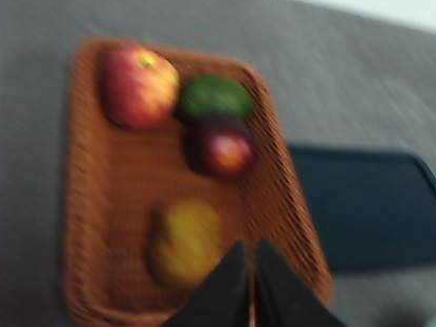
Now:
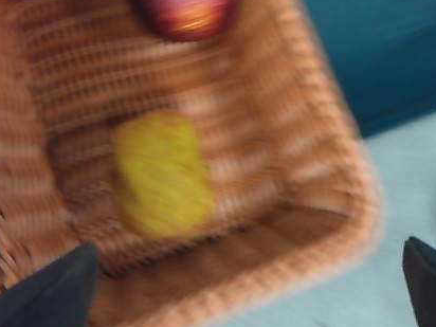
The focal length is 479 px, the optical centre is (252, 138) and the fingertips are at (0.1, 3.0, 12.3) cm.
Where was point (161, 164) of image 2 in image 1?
[194, 224]
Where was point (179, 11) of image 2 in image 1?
[219, 152]
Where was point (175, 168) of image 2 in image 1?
[202, 229]
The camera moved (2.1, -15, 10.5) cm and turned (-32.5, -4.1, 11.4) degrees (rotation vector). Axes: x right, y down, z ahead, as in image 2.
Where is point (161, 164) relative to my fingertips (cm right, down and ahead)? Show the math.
Match in image 1: (194, 224)
Lens distortion: small
Corrected for the turn = (194, 224) rotated by (32.5, 4.1, -11.4) degrees = (217, -49)
Shift in y = -49 - 164 = -213 px
Pixels from centre = -49 - 138 = -187 px
Depth = (focal length · move down - pixels from centre · move ahead) / shift = (479 · (-15) - (-187) · 10.5) / (-213) = (-7185 - (-1963.5)) / (-213) = -5221.5 / (-213) = 24.5 cm
Right of the camera = (x - centre x) · depth / focal length = (161 - 252) · 24.5 / 479 = -4.7 cm
Down from the camera = (y - centre y) · depth / focal length = (164 - 138) · 24.5 / 479 = 1.3 cm
From the fingertips = (right, down, depth) - fingertips = (-4.7, 1.3, 24.5) - (0.1, 3.0, 12.3) = (-4.8, -1.7, 12.2) cm
Between the fingers? no
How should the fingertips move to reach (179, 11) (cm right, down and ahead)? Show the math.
Match in image 1: (219, 152)
Lens distortion: small
Corrected for the turn = (219, 152) rotated by (32.5, 4.1, -11.4) degrees = (225, -141)
Shift in y = -141 - 11 = -152 px
Pixels from centre = -141 - 138 = -279 px
Depth = (focal length · move down - pixels from centre · move ahead) / shift = (479 · (-15) - (-279) · 10.5) / (-152) = (-7185 - (-2929.5)) / (-152) = -4255.5 / (-152) = 28.0 cm
Right of the camera = (x - centre x) · depth / focal length = (179 - 252) · 28.0 / 479 = -4.3 cm
Down from the camera = (y - centre y) · depth / focal length = (11 - 138) · 28.0 / 479 = -7.4 cm
From the fingertips = (right, down, depth) - fingertips = (-4.3, -7.4, 28.0) - (0.1, 3.0, 12.3) = (-4.4, -10.4, 15.7) cm
Between the fingers? no
